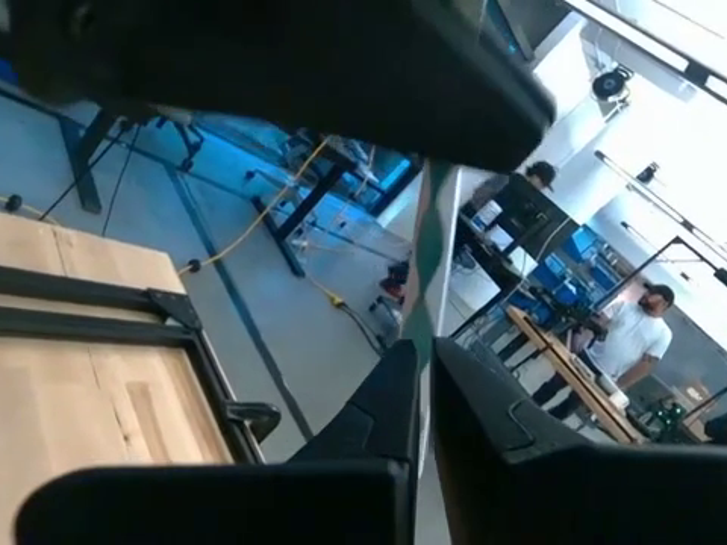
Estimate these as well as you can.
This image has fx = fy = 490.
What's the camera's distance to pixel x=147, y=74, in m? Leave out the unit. 0.08
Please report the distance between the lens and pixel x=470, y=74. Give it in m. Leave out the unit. 0.07
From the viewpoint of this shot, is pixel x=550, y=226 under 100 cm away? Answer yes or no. No.
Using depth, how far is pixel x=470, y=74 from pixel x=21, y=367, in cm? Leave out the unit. 50
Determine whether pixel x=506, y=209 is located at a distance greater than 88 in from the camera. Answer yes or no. Yes.
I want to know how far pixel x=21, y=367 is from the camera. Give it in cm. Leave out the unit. 44
